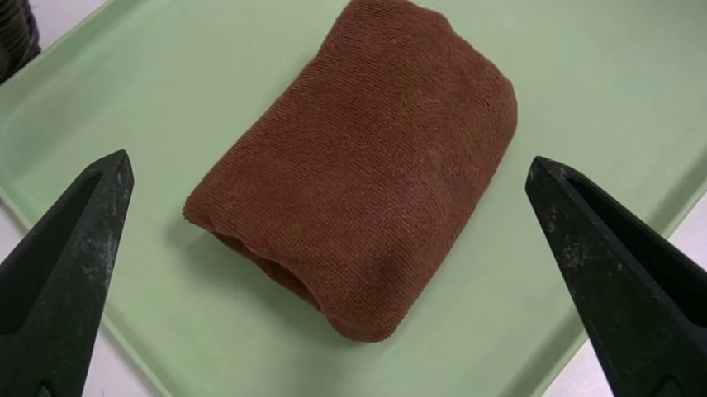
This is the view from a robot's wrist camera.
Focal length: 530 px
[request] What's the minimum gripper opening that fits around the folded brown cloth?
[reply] ~118 millimeters.
